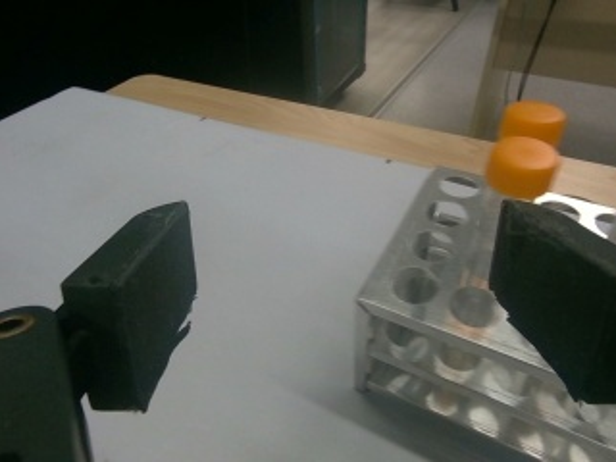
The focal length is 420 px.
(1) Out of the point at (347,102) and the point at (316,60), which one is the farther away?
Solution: the point at (347,102)
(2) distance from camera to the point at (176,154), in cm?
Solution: about 38.3 centimetres
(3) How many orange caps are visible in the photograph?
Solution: Two orange caps are visible.
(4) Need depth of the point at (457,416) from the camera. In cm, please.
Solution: about 18.2 centimetres
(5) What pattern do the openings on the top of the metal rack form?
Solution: The top of the rack has round holes arranged in regular rows.
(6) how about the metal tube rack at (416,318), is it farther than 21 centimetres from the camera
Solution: no
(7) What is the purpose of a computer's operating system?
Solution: An operating system manages a computer's hardware and provides services that allow programs to run.
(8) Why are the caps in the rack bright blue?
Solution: The caps are not blue; they are orange.
